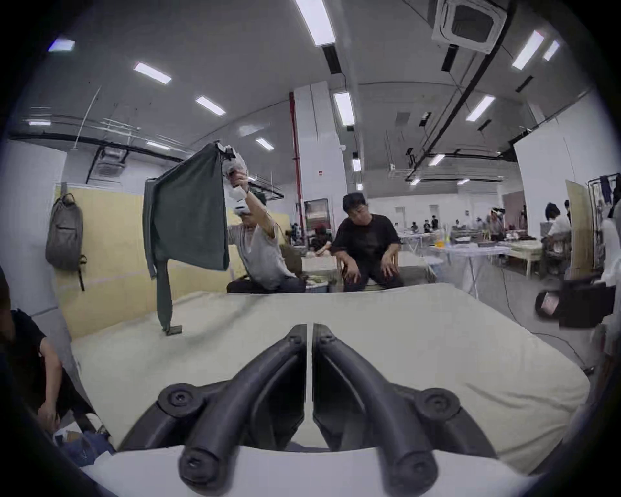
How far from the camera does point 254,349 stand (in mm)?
579

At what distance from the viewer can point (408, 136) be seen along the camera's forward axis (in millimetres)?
6727

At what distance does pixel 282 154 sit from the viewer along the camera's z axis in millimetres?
8189

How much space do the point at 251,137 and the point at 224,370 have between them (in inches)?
314.35

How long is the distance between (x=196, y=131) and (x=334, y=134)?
5311mm

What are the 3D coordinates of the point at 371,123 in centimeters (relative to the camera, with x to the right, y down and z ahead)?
(238.9, -495.1, 592.4)

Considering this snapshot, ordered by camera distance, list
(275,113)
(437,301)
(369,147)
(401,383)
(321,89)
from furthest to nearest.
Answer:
(369,147) > (275,113) > (321,89) > (437,301) > (401,383)

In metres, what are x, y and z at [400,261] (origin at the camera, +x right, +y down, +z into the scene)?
(1.078, 0.152, 2.027)

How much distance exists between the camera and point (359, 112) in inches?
171.06

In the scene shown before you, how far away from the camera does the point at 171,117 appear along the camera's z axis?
3.933m

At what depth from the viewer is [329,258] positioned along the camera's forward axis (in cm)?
288.8

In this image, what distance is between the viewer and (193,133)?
523.4 centimetres

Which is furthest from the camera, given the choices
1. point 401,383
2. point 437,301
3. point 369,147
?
point 369,147

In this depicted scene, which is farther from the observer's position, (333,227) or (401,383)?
(333,227)

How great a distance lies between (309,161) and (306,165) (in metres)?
0.123

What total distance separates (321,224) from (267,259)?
112.44 inches

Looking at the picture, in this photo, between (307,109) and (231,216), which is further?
(307,109)

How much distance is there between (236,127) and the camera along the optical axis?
549.0cm

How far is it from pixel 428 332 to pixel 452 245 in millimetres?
795

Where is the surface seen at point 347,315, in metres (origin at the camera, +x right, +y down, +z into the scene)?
(0.173, 0.309, 0.806)

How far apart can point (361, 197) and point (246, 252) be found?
0.969 m

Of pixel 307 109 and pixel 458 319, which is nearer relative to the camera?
pixel 458 319

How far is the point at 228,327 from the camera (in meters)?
0.743
